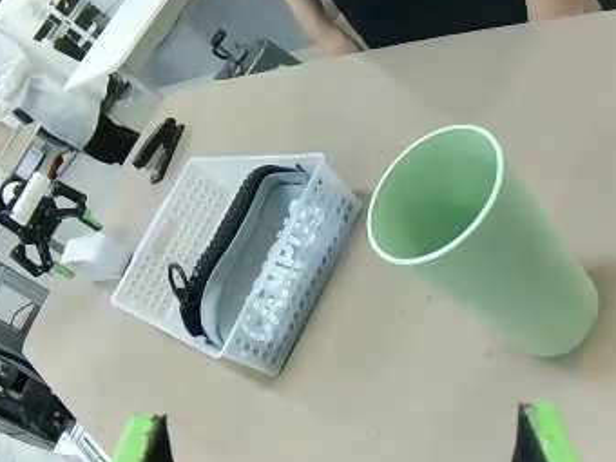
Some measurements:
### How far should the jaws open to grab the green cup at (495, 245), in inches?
Close to 2.8 inches.

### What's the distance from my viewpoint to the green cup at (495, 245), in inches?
I'd say 12.4 inches.

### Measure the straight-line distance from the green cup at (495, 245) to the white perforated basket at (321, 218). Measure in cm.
They're about 30.2 centimeters apart.

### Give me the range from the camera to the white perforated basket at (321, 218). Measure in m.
Around 0.604 meters.

